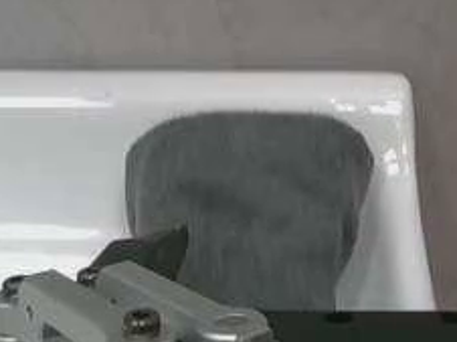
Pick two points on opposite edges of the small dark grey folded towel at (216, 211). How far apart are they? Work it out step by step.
Real size ~ 8.3 cm
Edge pixels: (126, 211), (360, 211)
Size in the image = 360 - 126 = 234 px
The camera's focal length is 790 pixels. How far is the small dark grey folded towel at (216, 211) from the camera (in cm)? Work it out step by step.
Depth = focal length * real size / size in the image = 790 * 8.3 / 234 = 28.0 cm
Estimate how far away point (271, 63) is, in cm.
33.4
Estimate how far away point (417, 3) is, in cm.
32.2
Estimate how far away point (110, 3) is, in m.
0.315
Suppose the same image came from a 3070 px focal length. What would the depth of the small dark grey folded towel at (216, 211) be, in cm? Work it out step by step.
Depth = focal length * real size / size in the image = 3070 * 8.3 / 234 = 108.9 cm
